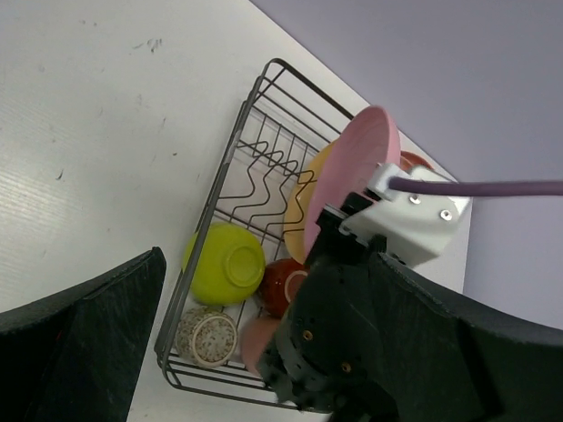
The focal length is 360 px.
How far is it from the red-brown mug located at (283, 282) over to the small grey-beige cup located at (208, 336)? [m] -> About 0.116 metres
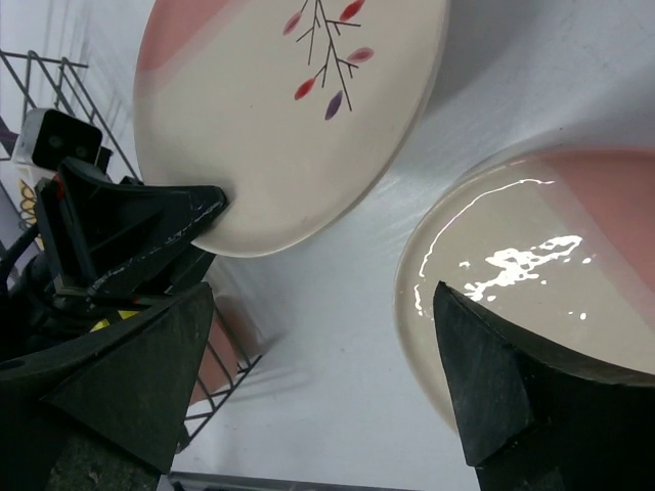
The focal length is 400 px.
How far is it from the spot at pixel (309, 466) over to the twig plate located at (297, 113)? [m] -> About 0.390 metres
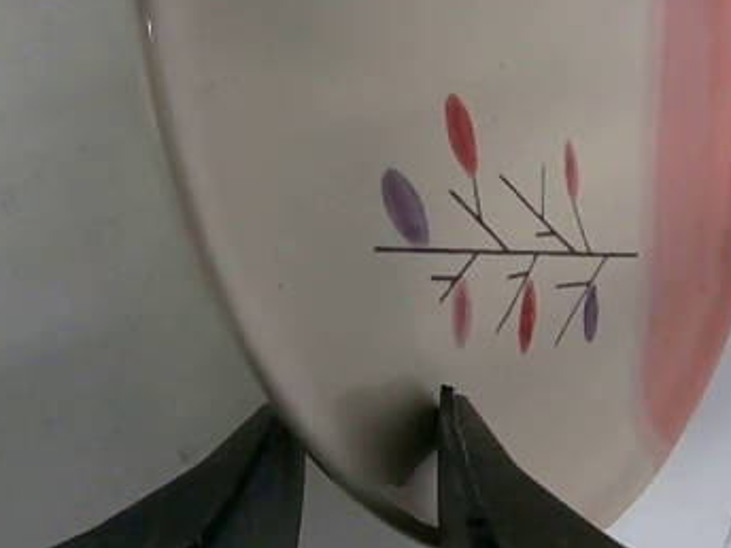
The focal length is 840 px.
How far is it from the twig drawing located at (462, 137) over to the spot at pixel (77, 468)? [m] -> About 0.102 metres
